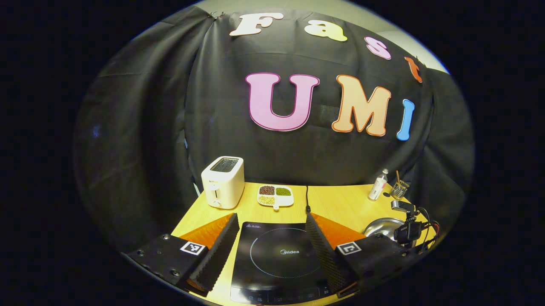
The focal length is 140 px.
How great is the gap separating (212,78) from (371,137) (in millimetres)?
845

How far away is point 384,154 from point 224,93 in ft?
2.98

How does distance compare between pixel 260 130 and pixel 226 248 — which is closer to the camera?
pixel 226 248

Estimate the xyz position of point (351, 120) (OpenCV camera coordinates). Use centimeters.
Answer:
(35.1, -17.6, 51.8)

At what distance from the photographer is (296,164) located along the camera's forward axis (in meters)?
0.63

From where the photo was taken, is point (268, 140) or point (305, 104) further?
point (268, 140)

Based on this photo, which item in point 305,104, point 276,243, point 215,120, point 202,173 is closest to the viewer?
point 276,243

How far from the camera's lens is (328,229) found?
0.10m

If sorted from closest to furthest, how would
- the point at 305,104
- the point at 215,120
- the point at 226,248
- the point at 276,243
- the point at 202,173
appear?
the point at 226,248 < the point at 276,243 < the point at 202,173 < the point at 305,104 < the point at 215,120

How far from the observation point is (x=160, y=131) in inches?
18.13

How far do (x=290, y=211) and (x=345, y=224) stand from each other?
231 mm

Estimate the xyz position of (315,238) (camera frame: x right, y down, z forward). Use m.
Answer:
(0.040, 0.087, 0.098)

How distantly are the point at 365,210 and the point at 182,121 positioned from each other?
1.02 metres

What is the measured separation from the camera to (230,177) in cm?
43.8

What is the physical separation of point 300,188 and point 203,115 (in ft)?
2.06

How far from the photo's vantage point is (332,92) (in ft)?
1.59

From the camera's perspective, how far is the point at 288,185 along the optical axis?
668 millimetres

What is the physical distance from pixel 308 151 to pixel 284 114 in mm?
218

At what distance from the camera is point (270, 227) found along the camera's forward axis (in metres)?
0.35

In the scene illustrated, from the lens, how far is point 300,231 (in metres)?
0.34

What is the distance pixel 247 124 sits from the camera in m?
0.58

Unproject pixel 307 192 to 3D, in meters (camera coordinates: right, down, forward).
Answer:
(0.171, 0.206, 0.624)
